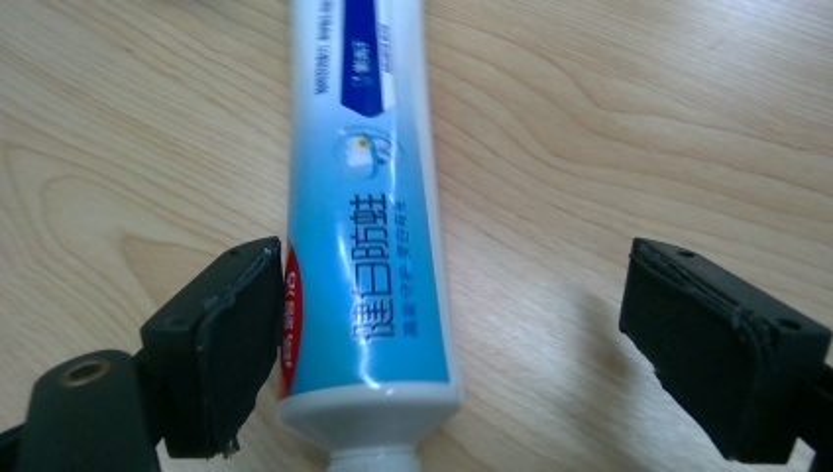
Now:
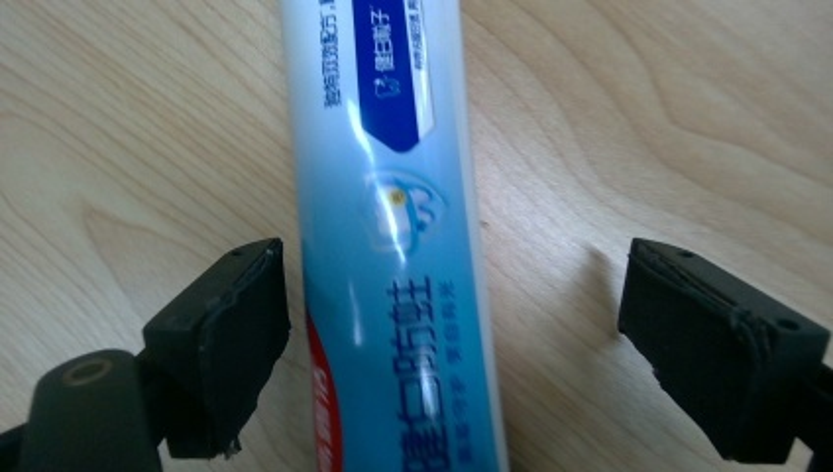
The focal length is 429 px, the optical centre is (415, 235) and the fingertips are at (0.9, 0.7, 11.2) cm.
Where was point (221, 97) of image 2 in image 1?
[238, 140]
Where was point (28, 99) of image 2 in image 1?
[84, 163]
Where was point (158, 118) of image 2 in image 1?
[187, 162]
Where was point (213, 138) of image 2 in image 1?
[231, 168]
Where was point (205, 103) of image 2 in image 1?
[225, 145]
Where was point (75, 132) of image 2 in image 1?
[120, 181]
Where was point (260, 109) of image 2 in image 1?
[270, 143]
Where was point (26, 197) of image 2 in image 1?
[73, 234]
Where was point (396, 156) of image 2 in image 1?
[365, 119]
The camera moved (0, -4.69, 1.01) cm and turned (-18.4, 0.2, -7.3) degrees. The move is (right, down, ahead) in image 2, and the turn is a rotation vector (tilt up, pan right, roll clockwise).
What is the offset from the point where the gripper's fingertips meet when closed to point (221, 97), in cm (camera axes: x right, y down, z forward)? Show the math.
In image 1: (238, 140)
Lens distortion: small
Corrected for the turn = (238, 140) rotated by (18.4, -0.2, 7.3) degrees = (235, -49)
Disparity in y = -49 − 97 = -146 px
Pixels from centre = -49 − 235 = -284 px
Depth = (focal length × move down − pixels from centre × move ahead) ÷ disparity = (429 × (-4.69) − (-284) × 1.01) ÷ (-146) = (-2012.01 − (-286.84)) ÷ (-146) = -1725.17 ÷ (-146) = 11.8 cm
Right of the camera = (x − centre x) × depth ÷ focal length = (221 − 415) × 11.8 ÷ 429 = -5.3 cm
Down from the camera = (y − centre y) × depth ÷ focal length = (97 − 235) × 11.8 ÷ 429 = -3.8 cm
Offset = (right, down, depth) − fingertips = (-5.3, -3.8, 11.8) − (0.9, 0.7, 11.2) = (-6.2, -4.5, 0.6) cm
Would closing now pinch that exact spot? no
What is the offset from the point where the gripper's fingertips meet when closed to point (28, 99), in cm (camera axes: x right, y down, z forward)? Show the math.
In image 1: (84, 163)
Lens distortion: small
Corrected for the turn = (84, 163) rotated by (18.4, -0.2, 7.3) degrees = (60, -43)
Disparity in y = -43 − 99 = -142 px
Pixels from centre = -43 − 235 = -278 px
Depth = (focal length × move down − pixels from centre × move ahead) ÷ disparity = (429 × (-4.69) − (-278) × 1.01) ÷ (-142) = (-2012.01 − (-280.78)) ÷ (-142) = -1731.23 ÷ (-142) = 12.2 cm
Right of the camera = (x − centre x) × depth ÷ focal length = (28 − 415) × 12.2 ÷ 429 = -11.0 cm
Down from the camera = (y − centre y) × depth ÷ focal length = (99 − 235) × 12.2 ÷ 429 = -3.9 cm
Offset = (right, down, depth) − fingertips = (-11.0, -3.9, 12.2) − (0.9, 0.7, 11.2) = (-11.9, -4.6, 1.0) cm
Would closing now pinch that exact spot? no
